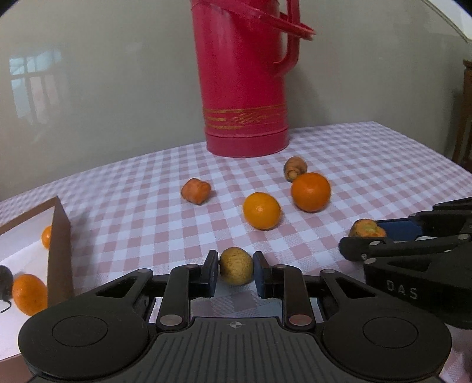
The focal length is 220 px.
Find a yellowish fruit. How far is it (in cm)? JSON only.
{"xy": [236, 265], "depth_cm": 12.5}
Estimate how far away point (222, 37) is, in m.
0.247
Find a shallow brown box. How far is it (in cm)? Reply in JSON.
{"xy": [58, 273], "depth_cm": 13.2}
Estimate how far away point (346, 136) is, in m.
0.407
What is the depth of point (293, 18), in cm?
22.0
